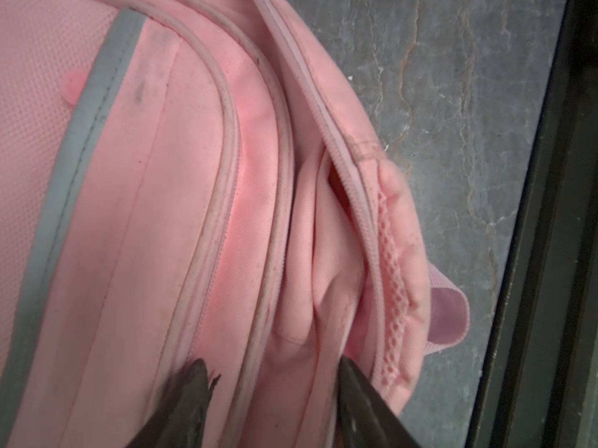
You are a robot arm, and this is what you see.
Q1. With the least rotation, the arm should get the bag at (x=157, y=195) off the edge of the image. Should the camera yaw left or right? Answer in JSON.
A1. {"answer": "right"}

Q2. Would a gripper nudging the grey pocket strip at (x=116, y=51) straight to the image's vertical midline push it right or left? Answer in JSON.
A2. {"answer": "right"}

